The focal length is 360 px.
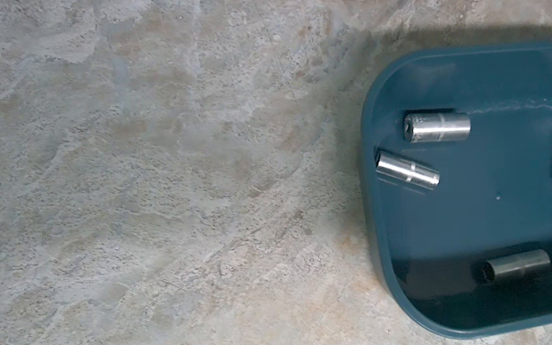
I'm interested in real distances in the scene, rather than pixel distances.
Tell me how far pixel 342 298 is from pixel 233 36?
0.198 meters

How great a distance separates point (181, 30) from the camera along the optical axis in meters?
0.297

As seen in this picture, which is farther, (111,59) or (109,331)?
(111,59)

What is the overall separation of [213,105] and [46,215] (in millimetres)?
127

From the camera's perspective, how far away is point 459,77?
242mm

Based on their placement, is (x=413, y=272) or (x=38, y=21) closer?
(x=413, y=272)

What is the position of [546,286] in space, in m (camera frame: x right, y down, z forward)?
(0.203, 0.079, 0.235)

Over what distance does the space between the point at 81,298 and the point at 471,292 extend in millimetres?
267

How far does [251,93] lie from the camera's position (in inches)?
11.22

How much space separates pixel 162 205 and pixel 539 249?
27.6cm

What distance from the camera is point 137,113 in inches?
11.11

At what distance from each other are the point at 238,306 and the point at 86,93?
0.172 metres

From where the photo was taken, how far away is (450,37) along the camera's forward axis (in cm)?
29.5

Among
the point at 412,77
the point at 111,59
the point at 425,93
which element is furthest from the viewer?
the point at 111,59

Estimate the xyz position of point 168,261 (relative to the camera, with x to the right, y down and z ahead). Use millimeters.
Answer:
(-70, 57, 257)

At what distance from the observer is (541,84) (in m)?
0.256

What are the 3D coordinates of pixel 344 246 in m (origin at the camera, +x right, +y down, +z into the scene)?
(0.051, 0.051, 0.256)

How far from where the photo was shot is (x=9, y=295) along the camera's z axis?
25.4 cm

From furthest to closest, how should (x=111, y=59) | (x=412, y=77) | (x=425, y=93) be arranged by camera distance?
(x=111, y=59) → (x=425, y=93) → (x=412, y=77)

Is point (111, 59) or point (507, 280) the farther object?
point (111, 59)

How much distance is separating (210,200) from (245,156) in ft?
0.126

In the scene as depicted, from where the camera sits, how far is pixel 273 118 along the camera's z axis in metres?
0.280

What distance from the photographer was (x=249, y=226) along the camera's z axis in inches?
10.29
